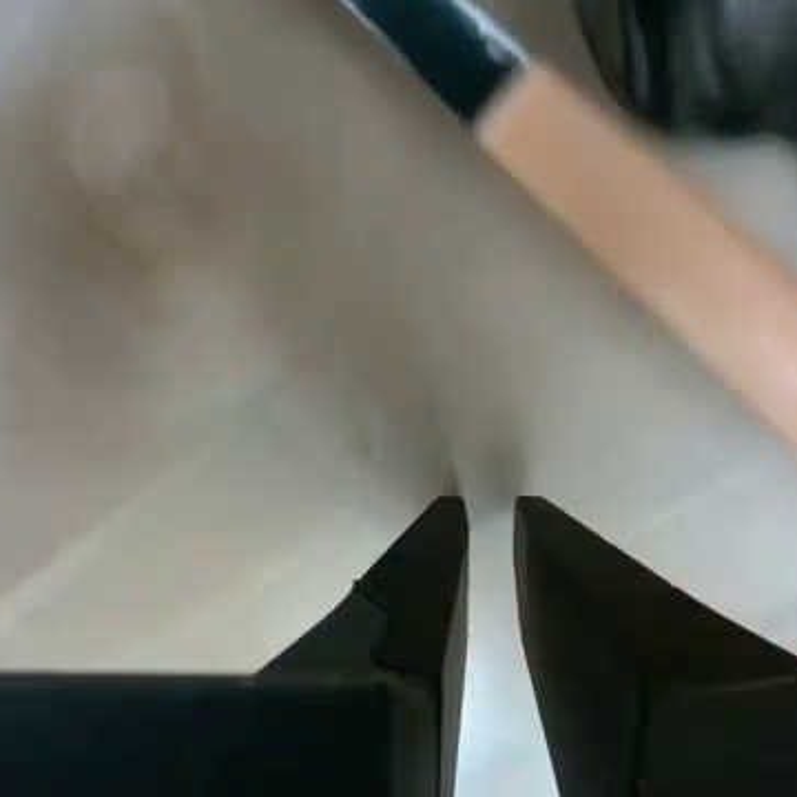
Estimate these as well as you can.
[request] Give the up/down error between the gripper's forward axis and the fork seen at column 738, row 333, measured in the wrist camera view. Measure in mm. Number only. Positive means up.
[reply] +33
[request] Identify whether the dark spoon seen at column 738, row 65 is left or right of the gripper in the image.
[reply] right
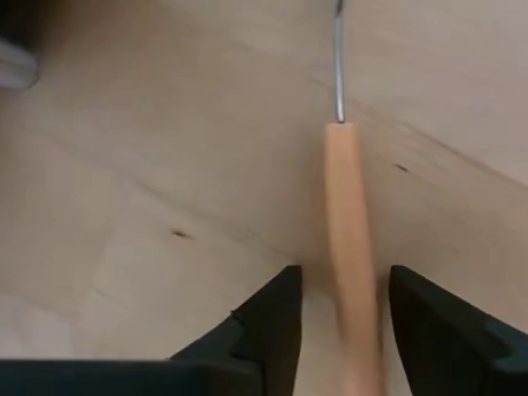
[request] Give the up/down error between the gripper's forward axis and the fork seen at column 349, row 247, measured in the wrist camera view. Measure in mm. Number only. Count up as positive.
[reply] +16
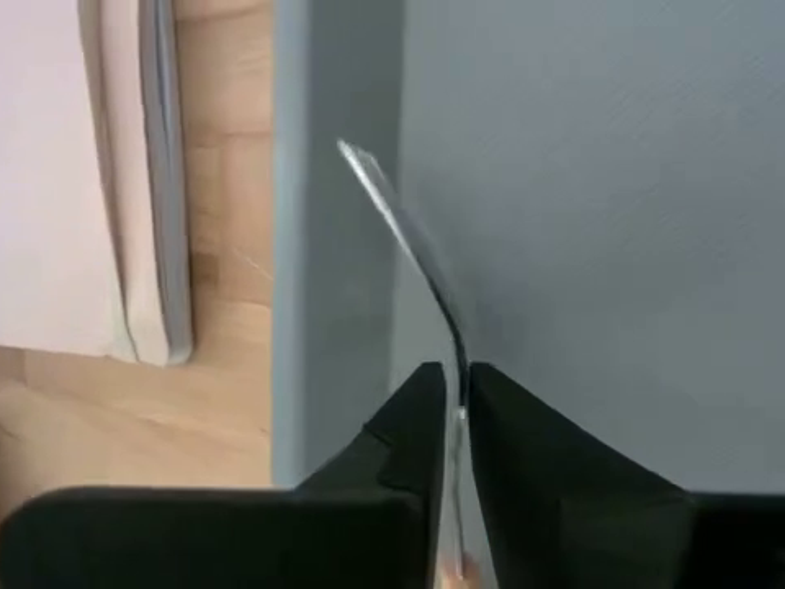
[request] Give the up/down error between the gripper's forward axis and the tines seen at column 365, row 169, measured in the wrist camera view. Measure in mm. Number only. Positive means up.
[reply] +42
